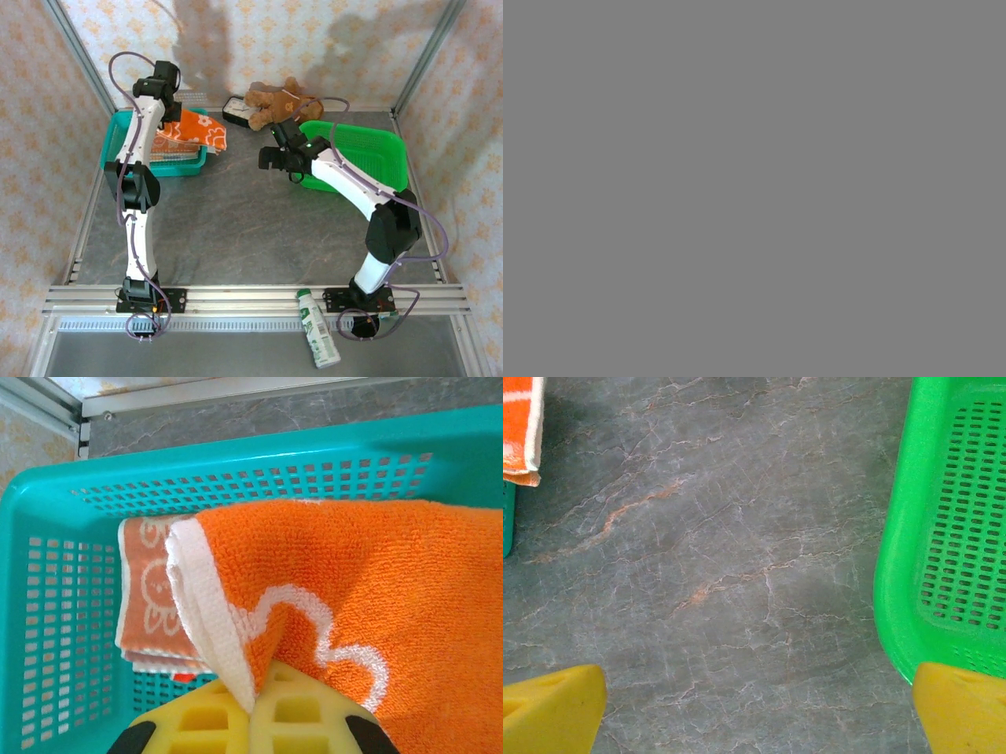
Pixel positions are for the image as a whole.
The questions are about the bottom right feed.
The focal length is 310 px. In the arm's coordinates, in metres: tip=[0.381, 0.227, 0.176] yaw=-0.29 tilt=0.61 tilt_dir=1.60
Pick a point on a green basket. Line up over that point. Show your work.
Green basket: pixel (896, 573)
Where the gripper would land: (800, 629)
Offset right in the image: about 0.054 m
Offset up in the image: about 0.036 m
Image right, in the arm's axes = (cos(yaw), sin(yaw)) = (cos(-0.29), sin(-0.29)) = (0.958, -0.286)
Image up, in the arm's axes = (-sin(yaw), cos(yaw)) = (0.286, 0.958)
Move = offset right * image right + offset up * image up = 0.054 * (0.958, -0.286) + 0.036 * (0.286, 0.958) = (0.062, 0.019) m
Goal = tip + move = (0.381, 0.227) + (0.062, 0.019) = (0.443, 0.246) m
Distance to move = sqrt(0.062^2 + 0.019^2) = 0.065 m
Lined up before the move (within 0.02 m)? 0.065 >= 0.02, so no
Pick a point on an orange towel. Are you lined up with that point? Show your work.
Orange towel: pixel (521, 424)
Where the gripper would land: (800, 629)
Offset right in the image: about -0.185 m
Offset up in the image: about 0.147 m
Image right, in the arm's axes = (cos(yaw), sin(yaw)) = (cos(-0.29), sin(-0.29)) = (0.958, -0.286)
Image up, in the arm's axes = (-sin(yaw), cos(yaw)) = (0.286, 0.958)
Move = offset right * image right + offset up * image up = -0.185 * (0.958, -0.286) + 0.147 * (0.286, 0.958) = (-0.135, 0.194) m
Goal = tip + move = (0.381, 0.227) + (-0.135, 0.194) = (0.246, 0.421) m
Distance to move = sqrt((-0.135)^2 + 0.194^2) = 0.236 m
Lined up (within 0.02 m)? 0.236 >= 0.02, so no
